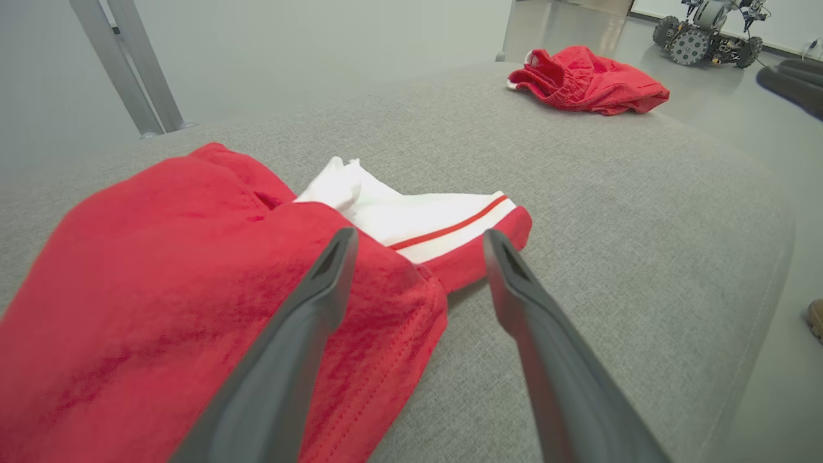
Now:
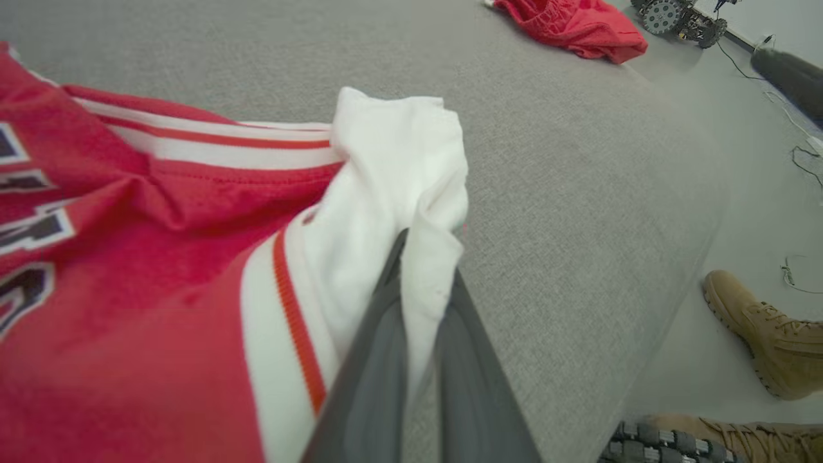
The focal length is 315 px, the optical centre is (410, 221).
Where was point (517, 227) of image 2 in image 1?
[569, 280]
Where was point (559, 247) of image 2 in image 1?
[612, 295]
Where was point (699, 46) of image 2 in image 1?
[738, 66]
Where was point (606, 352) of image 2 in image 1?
[678, 391]
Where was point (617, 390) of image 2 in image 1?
[696, 429]
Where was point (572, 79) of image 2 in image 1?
[600, 138]
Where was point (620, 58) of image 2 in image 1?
[645, 108]
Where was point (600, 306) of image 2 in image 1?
[663, 347]
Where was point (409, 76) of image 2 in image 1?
[455, 164]
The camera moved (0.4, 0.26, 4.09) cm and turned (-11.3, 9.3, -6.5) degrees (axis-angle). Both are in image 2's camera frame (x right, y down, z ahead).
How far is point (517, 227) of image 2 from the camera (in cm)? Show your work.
Same point in image 1: (569, 280)
Lens distortion: small
Corrected for the turn = (569, 280) rotated by (11.3, -9.3, 6.5) degrees = (503, 229)
Parallax in x = 503 - 517 = -14 px
Pixels from centre = 503 - 410 = 93 px
Depth = (focal length × move right - pixels from centre × move ahead) / parallax = (315 × 0.4 - 93 × 4.09) / (-14) = (126 - 380.37) / (-14) = -254.37 / (-14) = 18.2 cm
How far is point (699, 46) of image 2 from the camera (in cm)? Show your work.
Same point in image 1: (738, 66)
Lens distortion: too large to triangulate
Estimated depth ≈ 200.1 cm
